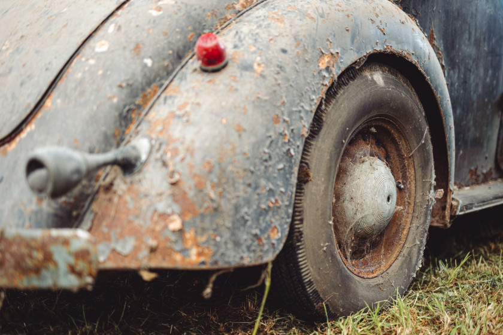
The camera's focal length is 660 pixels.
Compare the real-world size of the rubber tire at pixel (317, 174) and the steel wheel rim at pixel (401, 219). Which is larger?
rubber tire

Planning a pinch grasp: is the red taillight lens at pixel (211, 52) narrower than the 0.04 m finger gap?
nope

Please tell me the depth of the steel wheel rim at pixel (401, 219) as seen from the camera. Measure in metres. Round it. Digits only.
1.8

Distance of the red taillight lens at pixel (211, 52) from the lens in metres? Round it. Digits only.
1.3

